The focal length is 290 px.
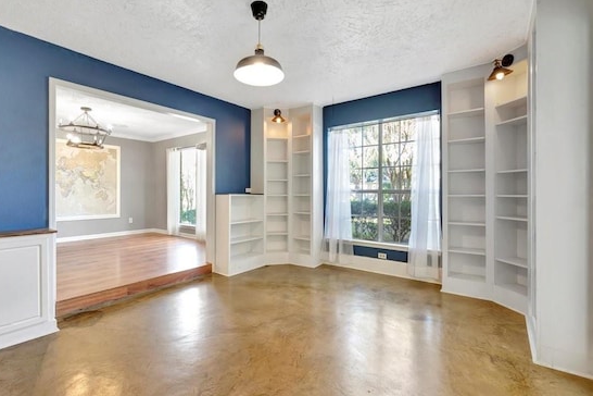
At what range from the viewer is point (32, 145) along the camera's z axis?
103 inches

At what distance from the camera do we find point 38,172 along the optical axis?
2.66 meters

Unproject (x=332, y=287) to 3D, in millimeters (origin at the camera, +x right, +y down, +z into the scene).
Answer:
(482, 1216, 3970)

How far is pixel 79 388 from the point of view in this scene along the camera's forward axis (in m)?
1.82

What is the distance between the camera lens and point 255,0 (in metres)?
2.21

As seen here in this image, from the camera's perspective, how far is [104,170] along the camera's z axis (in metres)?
7.12

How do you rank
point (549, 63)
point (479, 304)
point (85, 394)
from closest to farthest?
point (85, 394)
point (549, 63)
point (479, 304)

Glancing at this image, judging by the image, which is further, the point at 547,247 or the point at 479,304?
the point at 479,304

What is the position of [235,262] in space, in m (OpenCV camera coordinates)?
(-0.99, 1.03, 4.57)

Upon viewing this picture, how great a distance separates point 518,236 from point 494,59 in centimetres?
207

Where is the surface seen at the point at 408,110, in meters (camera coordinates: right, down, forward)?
(1.64, -1.29, 4.31)

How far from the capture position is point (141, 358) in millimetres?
2189

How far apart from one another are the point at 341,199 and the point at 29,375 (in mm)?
4118

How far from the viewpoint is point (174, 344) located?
2412 mm

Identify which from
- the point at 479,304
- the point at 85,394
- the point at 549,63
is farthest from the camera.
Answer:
the point at 479,304

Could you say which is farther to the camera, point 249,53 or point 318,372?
point 249,53

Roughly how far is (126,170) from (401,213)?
702cm

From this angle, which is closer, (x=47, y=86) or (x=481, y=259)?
(x=47, y=86)

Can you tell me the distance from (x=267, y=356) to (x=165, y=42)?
3.05 meters

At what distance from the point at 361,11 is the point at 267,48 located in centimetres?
101

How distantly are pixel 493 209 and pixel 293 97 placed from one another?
10.2 feet

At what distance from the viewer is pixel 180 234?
24.9 feet

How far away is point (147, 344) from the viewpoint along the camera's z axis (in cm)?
240
